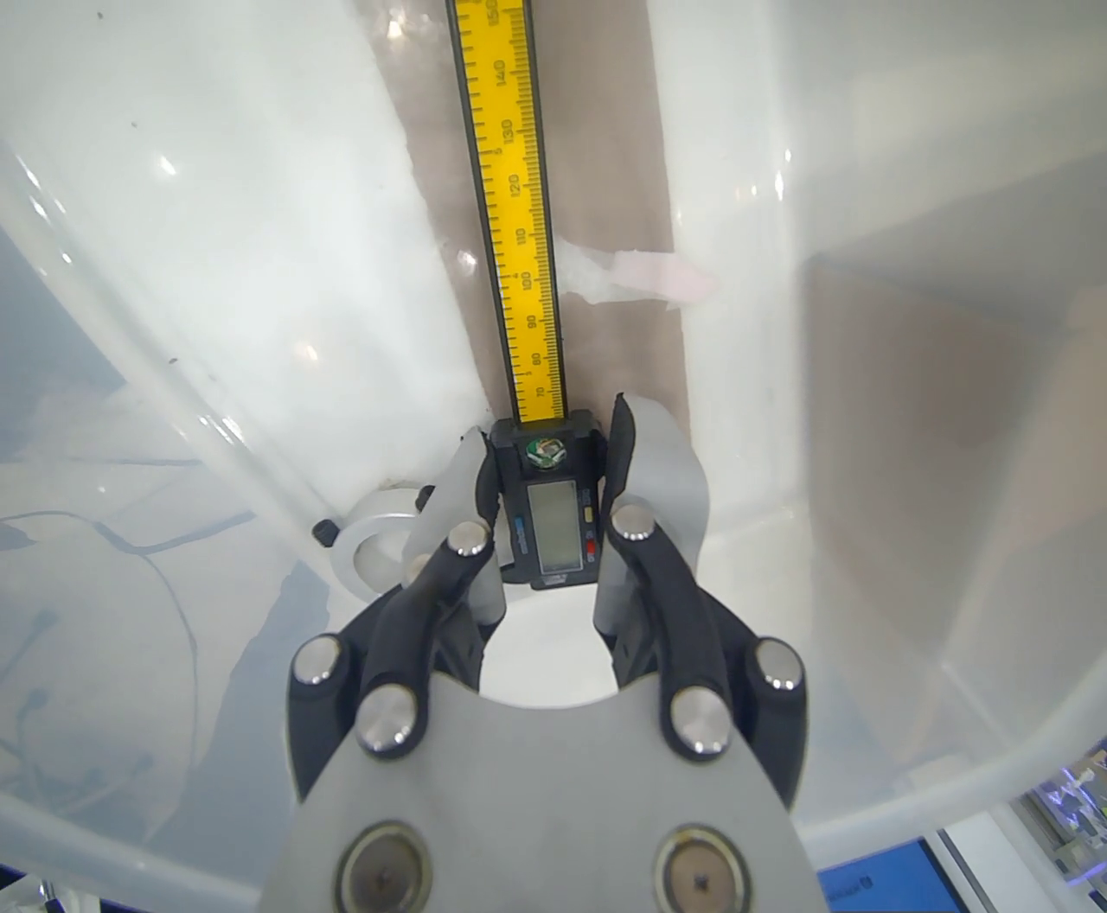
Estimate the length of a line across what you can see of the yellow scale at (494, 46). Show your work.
Actual size ≈ 1.4 cm
Edges: (481, 214), (547, 203)
Size in the image = √((547 − 481)² + (214 − 203)²) = 67 px
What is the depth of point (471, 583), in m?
0.083
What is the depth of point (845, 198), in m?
0.101
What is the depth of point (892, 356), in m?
0.091
